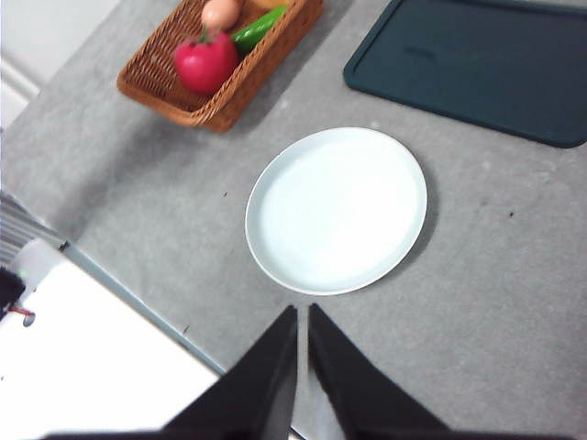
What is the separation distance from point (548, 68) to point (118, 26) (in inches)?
27.10

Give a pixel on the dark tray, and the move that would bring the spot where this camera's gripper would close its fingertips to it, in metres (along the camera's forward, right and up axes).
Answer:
[477,68], offset (0.314, 0.185, 0.188)

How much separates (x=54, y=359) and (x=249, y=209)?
0.280 m

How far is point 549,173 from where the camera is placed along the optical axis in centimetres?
36.9

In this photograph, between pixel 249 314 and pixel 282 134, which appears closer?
pixel 249 314

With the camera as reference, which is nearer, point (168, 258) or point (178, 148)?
point (168, 258)

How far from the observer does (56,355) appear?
47.0cm

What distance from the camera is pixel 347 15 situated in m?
0.547

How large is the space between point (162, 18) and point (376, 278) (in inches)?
23.47

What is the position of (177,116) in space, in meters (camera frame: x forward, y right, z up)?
(0.481, -0.143, 0.118)

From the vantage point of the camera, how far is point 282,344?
9.6cm

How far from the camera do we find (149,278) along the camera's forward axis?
1.554 feet

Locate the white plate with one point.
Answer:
[336,209]

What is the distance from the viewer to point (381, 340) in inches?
14.04

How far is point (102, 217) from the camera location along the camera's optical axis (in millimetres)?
544

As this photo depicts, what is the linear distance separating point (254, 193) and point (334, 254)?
4.56 inches

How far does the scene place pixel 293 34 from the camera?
1.744 ft

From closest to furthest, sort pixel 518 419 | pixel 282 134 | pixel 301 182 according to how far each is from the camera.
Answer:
1. pixel 518 419
2. pixel 301 182
3. pixel 282 134

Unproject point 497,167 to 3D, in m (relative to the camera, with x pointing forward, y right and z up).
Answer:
(0.388, 0.184, 0.048)
